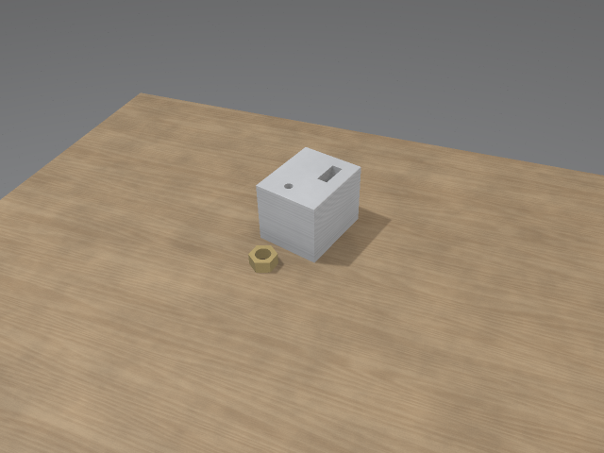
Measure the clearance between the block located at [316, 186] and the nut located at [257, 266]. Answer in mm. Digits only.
15

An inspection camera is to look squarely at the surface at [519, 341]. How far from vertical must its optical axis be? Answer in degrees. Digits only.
0

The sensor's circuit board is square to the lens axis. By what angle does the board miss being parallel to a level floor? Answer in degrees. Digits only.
50

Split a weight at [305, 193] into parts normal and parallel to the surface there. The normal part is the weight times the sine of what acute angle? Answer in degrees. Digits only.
90

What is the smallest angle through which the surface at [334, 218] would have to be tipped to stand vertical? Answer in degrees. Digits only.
0

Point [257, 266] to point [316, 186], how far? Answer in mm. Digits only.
99

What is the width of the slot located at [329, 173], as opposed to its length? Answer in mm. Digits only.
12

